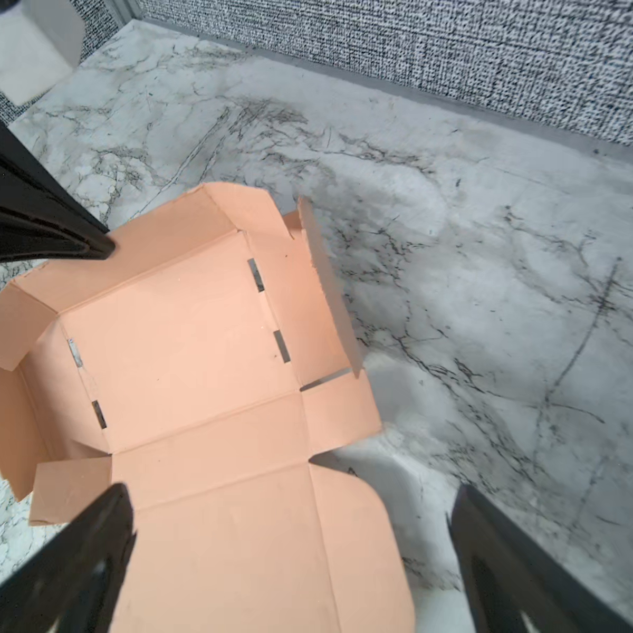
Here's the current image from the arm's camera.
[request] Along the approach direction, how far is the cardboard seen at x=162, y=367 past the fingertips?
A) 23.6 cm B) 12.8 cm
[reply] B)
[request] Side offset from my fingertips to the cardboard?
A) 8.9 cm to the left B) 8.9 cm to the right
[reply] A)
